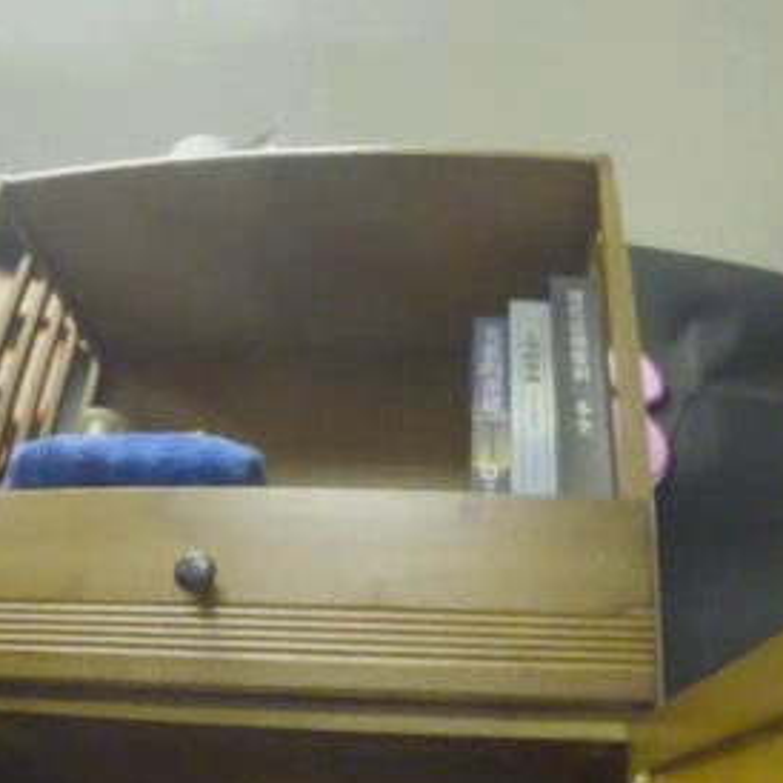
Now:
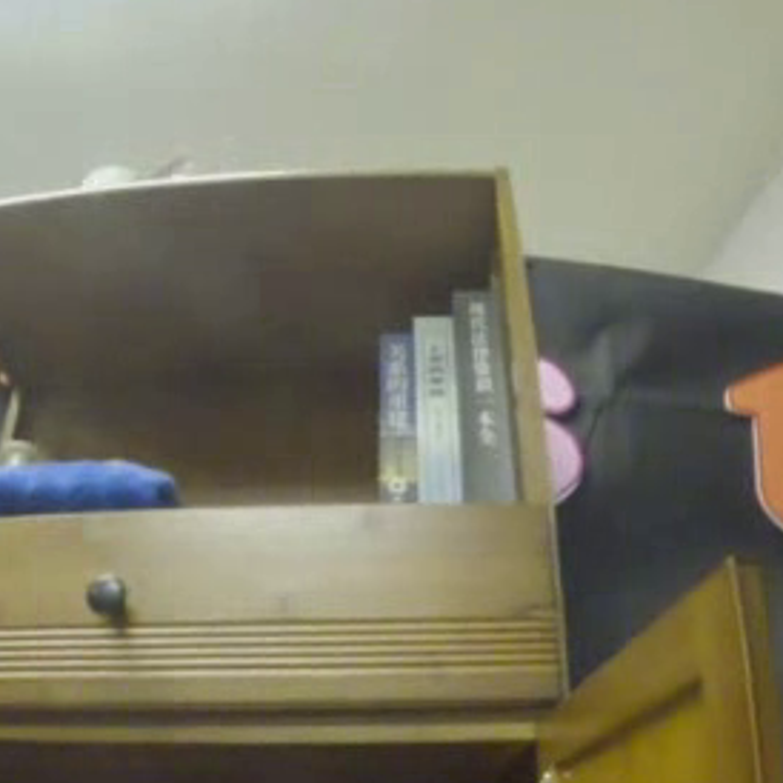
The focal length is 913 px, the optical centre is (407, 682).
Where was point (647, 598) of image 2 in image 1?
[746, 604]
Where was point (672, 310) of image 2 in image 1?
[763, 304]
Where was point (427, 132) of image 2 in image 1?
[523, 115]
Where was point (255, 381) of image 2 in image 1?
[344, 359]
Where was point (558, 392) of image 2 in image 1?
[651, 384]
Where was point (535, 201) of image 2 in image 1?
[635, 189]
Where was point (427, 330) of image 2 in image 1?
[523, 314]
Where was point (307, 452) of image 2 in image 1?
[395, 434]
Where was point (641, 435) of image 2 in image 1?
[728, 430]
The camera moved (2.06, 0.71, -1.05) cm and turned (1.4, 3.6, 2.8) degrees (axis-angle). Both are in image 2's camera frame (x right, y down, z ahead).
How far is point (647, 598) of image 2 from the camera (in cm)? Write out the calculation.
In image 1: (746, 604)
Lens distortion: too large to triangulate
Estimated depth ≈ 102.2 cm
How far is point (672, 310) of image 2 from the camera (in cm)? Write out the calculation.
In image 1: (763, 304)
Lens distortion: too large to triangulate
Estimated depth ≈ 115.8 cm
